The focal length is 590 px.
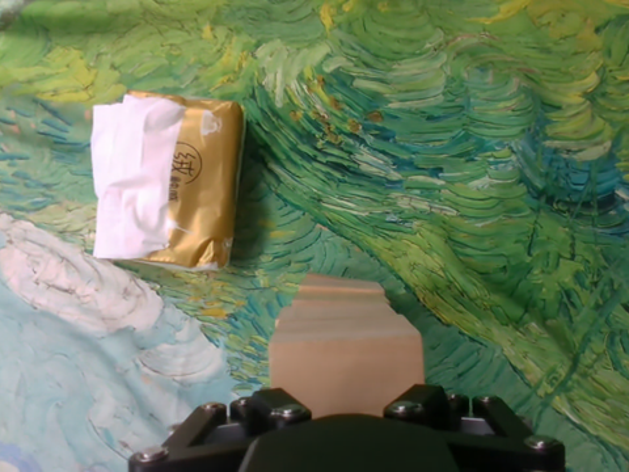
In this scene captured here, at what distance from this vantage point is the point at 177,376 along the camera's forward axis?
20.57 inches

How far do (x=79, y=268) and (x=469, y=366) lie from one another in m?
0.350

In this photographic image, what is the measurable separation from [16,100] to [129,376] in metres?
0.255

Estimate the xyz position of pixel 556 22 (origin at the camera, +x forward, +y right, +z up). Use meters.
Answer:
(0.525, 0.220, 0.194)

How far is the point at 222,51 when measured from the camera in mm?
529

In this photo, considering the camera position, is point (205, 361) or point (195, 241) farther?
point (205, 361)

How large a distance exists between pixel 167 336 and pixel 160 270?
0.057m

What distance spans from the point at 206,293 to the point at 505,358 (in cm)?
27.0

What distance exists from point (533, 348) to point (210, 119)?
339 millimetres

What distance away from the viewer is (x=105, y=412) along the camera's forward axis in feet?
1.718

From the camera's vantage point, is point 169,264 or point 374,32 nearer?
point 169,264

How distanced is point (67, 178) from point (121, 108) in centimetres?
9.2

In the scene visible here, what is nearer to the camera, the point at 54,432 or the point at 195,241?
the point at 195,241

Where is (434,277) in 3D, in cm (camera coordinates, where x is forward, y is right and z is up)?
(51.9, 10.6, -3.7)

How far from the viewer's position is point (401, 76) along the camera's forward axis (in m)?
0.526

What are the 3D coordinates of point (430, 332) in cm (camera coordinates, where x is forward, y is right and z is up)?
(52.0, 10.3, -8.6)

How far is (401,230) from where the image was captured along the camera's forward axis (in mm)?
523

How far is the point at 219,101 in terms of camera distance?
0.476m

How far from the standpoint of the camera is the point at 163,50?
1.737 ft

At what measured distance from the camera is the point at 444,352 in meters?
0.519

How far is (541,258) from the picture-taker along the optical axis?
0.519 meters
